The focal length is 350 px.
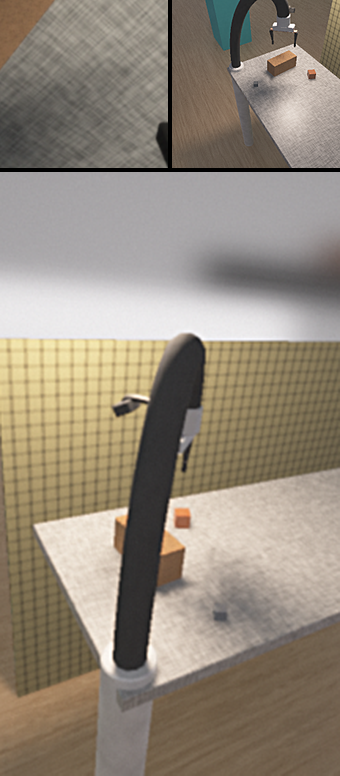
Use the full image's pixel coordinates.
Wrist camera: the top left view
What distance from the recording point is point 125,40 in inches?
14.30

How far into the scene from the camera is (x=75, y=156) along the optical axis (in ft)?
1.433

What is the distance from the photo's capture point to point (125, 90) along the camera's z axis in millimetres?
396

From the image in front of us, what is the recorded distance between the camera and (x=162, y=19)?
35.7cm

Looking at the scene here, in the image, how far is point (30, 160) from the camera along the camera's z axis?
1.412ft
